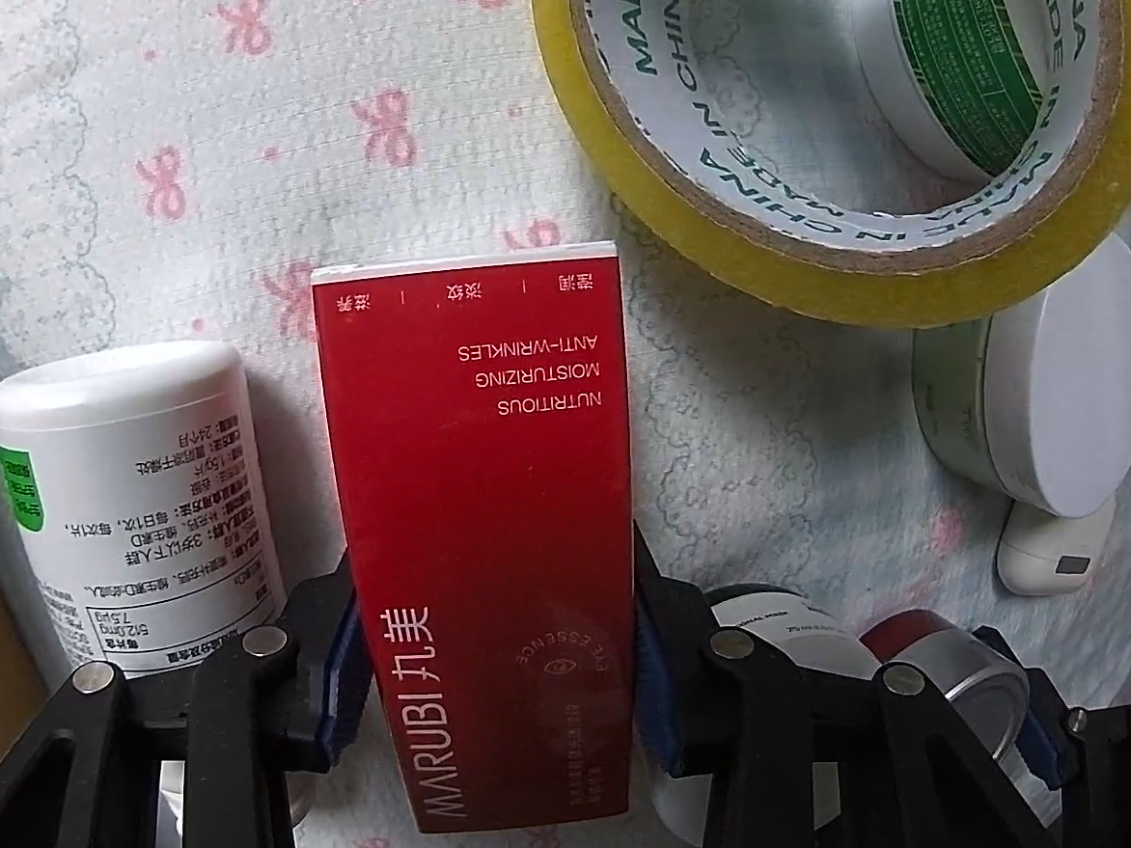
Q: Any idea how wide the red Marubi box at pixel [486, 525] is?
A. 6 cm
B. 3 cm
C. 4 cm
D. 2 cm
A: C
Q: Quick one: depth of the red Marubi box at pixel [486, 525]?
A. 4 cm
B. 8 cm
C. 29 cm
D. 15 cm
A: B
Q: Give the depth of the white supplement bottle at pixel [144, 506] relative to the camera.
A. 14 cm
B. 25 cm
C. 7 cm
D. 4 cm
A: C
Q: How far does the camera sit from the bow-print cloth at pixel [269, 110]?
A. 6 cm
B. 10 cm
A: B
